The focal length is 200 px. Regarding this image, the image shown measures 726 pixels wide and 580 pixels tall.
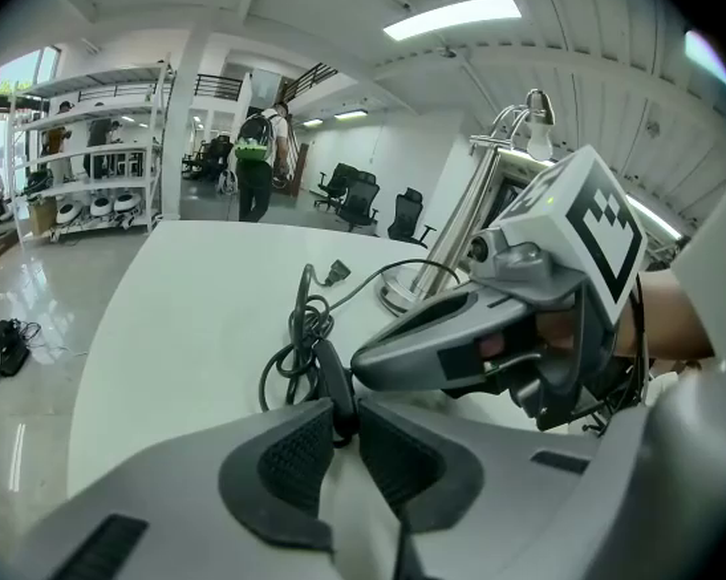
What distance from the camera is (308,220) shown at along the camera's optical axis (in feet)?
10.50

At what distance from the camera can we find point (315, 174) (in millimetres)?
4944

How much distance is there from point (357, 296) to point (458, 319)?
0.16 metres

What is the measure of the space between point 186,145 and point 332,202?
5.19 metres

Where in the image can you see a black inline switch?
[337,390]

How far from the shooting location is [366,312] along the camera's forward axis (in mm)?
229

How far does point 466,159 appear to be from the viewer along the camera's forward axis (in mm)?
3137

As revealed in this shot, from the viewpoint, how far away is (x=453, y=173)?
3.16 metres

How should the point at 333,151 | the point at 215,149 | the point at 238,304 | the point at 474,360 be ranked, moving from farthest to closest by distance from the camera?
the point at 333,151, the point at 215,149, the point at 238,304, the point at 474,360

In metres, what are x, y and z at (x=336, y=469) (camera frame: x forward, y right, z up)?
(0.085, -0.013, -0.098)

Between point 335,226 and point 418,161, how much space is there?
6.278ft

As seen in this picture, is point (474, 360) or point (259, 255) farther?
point (259, 255)

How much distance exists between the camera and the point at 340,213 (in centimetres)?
284.8

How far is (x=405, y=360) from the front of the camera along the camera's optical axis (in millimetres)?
99

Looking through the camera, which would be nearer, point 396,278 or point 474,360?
point 474,360

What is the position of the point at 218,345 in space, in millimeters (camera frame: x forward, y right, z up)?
(124, -109, -41)

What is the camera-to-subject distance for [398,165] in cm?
350.3

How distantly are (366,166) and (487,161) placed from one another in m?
4.48
